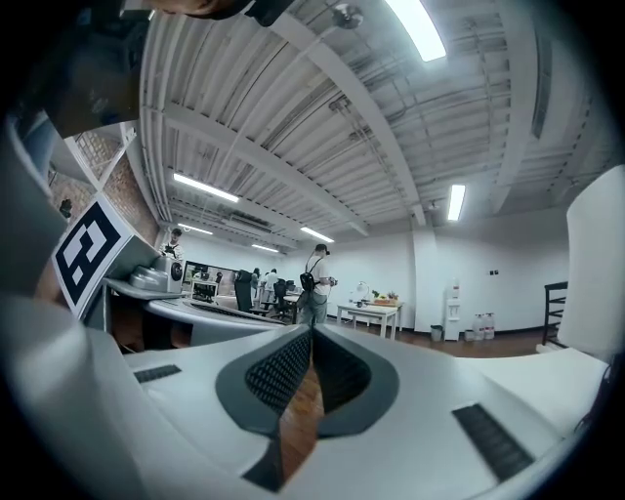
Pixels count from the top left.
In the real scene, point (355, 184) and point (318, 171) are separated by 0.714 meters, point to point.
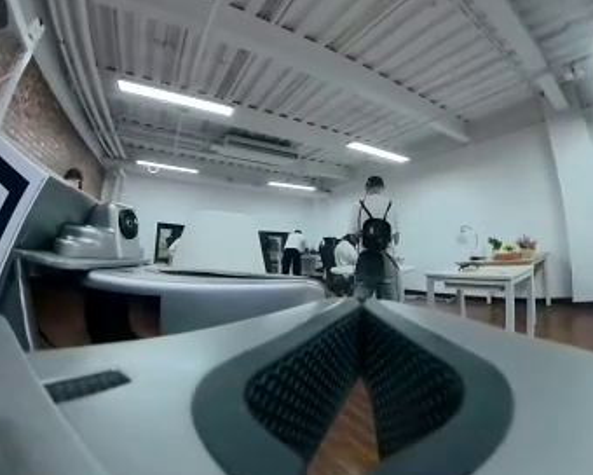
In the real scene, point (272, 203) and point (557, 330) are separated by 4.986 meters, point to point.
